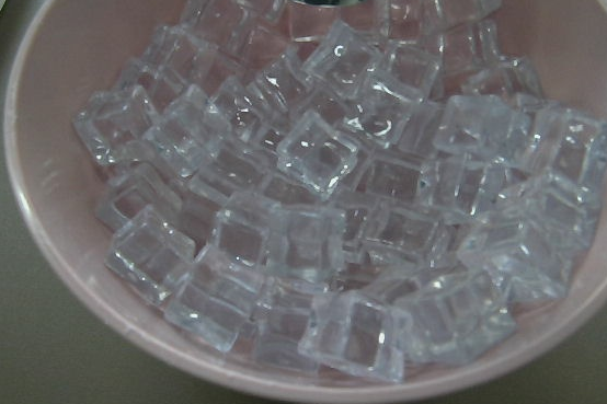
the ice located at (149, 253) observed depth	17 cm
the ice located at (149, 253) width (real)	3 cm
